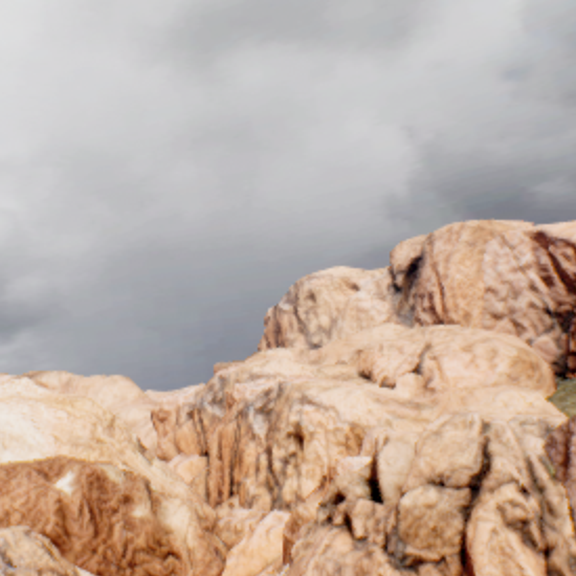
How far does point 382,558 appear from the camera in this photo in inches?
896

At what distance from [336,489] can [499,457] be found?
26.2ft

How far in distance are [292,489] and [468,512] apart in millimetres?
48347

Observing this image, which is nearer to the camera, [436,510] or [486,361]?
[436,510]

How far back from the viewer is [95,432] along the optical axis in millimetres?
57873

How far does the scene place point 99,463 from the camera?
48.9m

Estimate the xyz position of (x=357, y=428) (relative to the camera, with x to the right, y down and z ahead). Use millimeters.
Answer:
(6275, 13329, 68594)

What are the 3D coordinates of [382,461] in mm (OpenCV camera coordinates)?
(3296, 6274, 26192)

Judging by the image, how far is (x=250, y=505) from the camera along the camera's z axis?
6923 centimetres

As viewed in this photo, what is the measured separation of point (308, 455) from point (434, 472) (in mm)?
47171

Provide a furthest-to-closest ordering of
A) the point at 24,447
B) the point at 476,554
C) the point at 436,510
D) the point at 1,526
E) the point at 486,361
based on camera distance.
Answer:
the point at 486,361
the point at 24,447
the point at 1,526
the point at 436,510
the point at 476,554

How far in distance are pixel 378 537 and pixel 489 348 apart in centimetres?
6007

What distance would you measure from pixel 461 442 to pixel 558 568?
4.11 meters

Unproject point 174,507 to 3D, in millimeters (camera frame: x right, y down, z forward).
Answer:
(-9022, 16554, 52957)

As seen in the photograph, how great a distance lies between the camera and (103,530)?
45.9 m

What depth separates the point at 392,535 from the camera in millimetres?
23104

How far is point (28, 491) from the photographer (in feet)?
146

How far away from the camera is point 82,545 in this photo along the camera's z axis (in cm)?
4466

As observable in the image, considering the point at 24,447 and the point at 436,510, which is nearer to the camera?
the point at 436,510

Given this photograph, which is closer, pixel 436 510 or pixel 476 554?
pixel 476 554

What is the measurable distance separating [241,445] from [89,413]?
20.3 m

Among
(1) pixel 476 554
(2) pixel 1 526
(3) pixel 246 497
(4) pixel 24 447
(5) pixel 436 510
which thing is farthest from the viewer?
(3) pixel 246 497

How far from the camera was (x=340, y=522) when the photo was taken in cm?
2620
